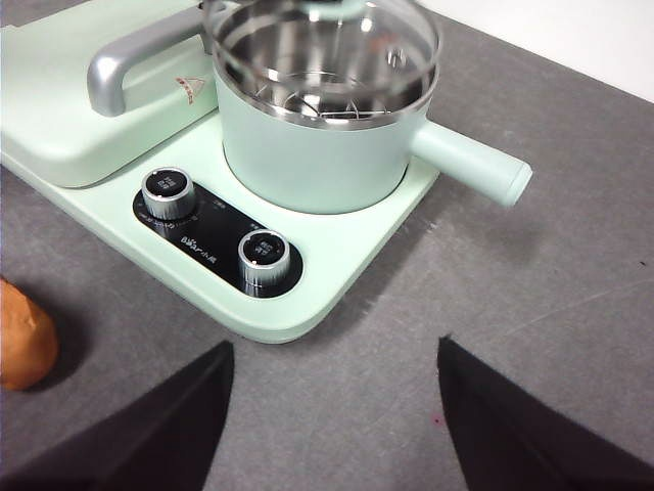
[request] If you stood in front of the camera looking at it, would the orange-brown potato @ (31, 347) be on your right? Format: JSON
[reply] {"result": "yes"}
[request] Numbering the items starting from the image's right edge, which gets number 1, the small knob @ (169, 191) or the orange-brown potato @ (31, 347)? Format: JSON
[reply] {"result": "the small knob"}
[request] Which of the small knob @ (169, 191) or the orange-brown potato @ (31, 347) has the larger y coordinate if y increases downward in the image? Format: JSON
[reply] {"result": "the orange-brown potato"}
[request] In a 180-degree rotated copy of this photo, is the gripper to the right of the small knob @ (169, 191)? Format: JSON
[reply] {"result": "no"}
